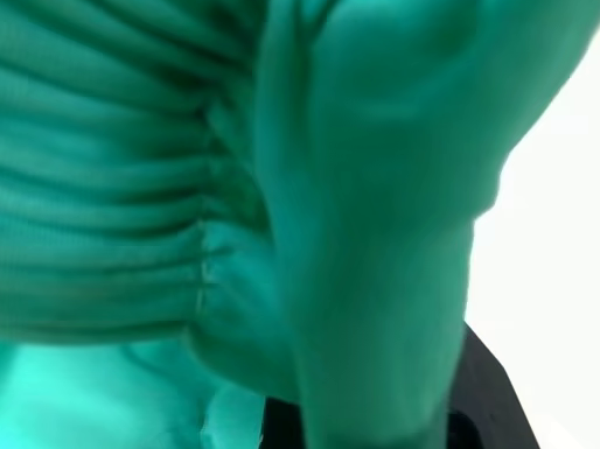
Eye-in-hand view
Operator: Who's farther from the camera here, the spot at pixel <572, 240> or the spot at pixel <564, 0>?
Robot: The spot at pixel <572, 240>
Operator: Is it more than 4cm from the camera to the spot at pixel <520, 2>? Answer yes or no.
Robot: Yes
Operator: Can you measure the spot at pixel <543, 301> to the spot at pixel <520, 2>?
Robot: About 21.6cm
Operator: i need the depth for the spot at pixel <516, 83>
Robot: About 8.3cm
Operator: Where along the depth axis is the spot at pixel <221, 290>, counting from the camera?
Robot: About 7.4cm
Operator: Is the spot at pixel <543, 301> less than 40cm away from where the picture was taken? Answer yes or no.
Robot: Yes
